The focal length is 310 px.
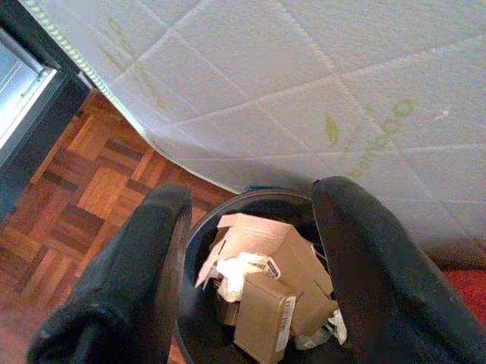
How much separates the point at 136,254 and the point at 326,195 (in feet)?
0.189

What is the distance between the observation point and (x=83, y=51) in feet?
1.255

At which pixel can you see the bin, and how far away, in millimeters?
(198, 239), 472 millimeters

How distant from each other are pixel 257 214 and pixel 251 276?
0.385 ft

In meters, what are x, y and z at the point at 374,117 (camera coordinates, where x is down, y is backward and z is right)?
(-0.053, -0.251, 0.111)

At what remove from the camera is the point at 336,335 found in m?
0.472

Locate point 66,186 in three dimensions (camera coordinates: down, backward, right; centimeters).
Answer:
(1.5, -85.1, -48.6)

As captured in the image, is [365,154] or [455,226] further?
[455,226]

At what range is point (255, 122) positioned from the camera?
1.159 ft

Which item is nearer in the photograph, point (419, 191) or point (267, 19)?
point (267, 19)

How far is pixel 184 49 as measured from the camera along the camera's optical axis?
280mm

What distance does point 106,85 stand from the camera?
45.8 cm

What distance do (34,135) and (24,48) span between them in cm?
22.6

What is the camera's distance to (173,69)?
0.325 metres

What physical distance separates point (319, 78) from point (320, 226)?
167 millimetres

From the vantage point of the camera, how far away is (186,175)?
80.9cm

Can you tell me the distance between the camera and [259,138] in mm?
390

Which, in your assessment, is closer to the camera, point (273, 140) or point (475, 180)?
point (475, 180)
